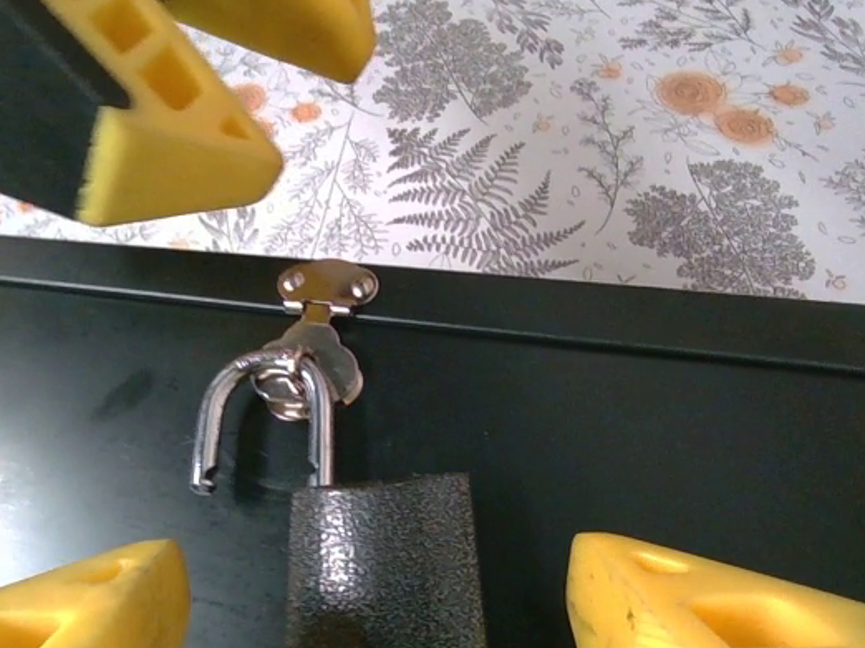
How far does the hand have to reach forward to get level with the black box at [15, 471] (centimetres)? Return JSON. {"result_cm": 4.0}
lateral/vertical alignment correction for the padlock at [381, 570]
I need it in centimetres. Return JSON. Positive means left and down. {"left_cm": -0.1, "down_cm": 0.2}
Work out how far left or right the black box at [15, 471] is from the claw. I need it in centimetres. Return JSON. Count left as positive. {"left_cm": 7.5}
